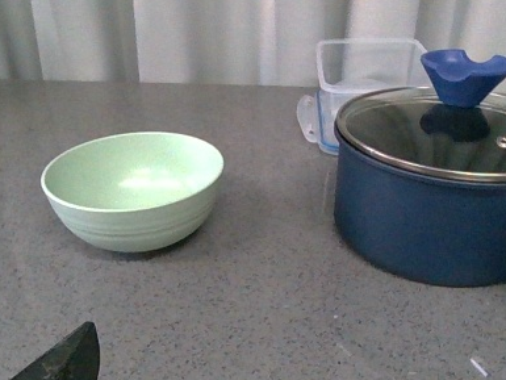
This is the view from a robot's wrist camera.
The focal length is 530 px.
Input: Measured only along the gripper's pointing direction, how far away from the fingertips is the dark navy lidded pot @ (459, 179), in m?
Output: To be level with the dark navy lidded pot @ (459, 179), the gripper must still advance 0.205 m.
Input: How far is the green bowl @ (132, 187) from my fingertips, in m?
Output: The distance separating the green bowl @ (132, 187) from the fingertips is 0.376 m.
Input: Do I correct left or right to get aligned with the dark navy lidded pot @ (459, 179)?
Output: The lateral correction needed for the dark navy lidded pot @ (459, 179) is to the right.
